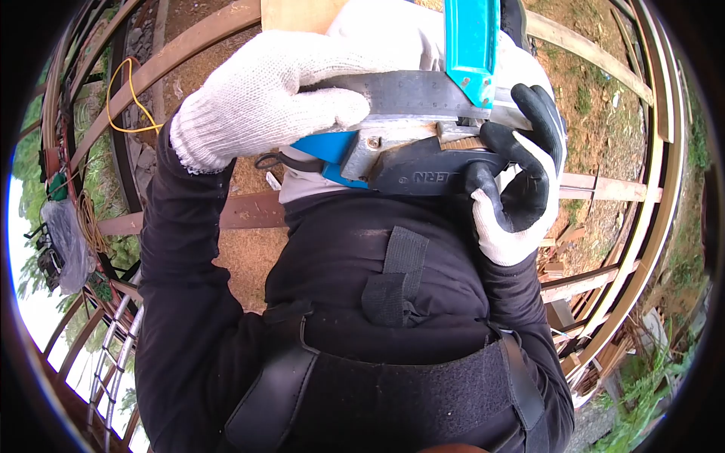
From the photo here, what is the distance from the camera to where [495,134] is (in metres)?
0.133

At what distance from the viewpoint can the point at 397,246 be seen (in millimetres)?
210

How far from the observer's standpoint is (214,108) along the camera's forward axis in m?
0.104

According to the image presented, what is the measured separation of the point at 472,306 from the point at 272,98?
25.8 centimetres

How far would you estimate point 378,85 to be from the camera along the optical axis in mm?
150

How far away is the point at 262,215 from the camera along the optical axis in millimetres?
529

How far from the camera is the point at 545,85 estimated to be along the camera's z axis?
8.54 inches

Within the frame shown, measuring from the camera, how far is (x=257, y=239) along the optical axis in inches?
66.49

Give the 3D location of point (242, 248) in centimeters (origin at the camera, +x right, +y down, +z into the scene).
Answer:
(-105.3, 22.2, 177.9)

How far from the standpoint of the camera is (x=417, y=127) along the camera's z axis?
16.7cm

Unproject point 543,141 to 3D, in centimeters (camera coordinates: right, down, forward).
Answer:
(13.2, -6.1, 12.7)

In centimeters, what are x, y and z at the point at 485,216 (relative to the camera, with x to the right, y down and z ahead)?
(8.7, -0.5, 15.3)

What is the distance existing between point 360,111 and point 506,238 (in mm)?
149

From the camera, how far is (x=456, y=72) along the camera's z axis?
0.422ft

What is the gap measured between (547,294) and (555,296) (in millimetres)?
76
